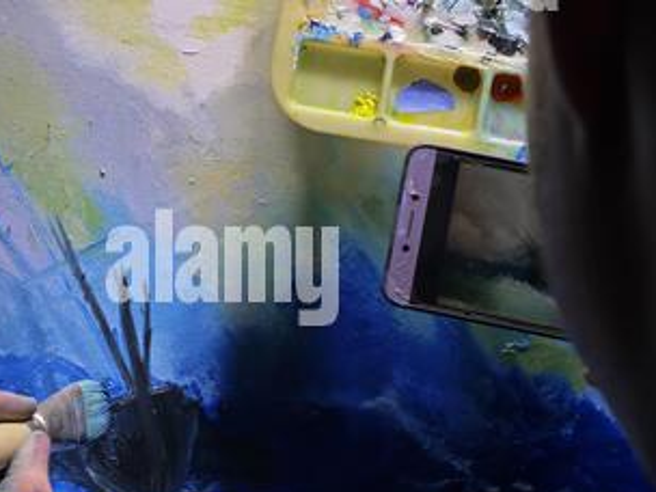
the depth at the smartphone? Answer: about 93.4 cm
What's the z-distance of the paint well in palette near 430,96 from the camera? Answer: about 93.4 cm
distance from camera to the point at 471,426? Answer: about 96.5 cm
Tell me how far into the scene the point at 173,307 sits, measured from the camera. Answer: about 95.9 cm
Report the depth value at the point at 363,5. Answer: about 93.3 cm
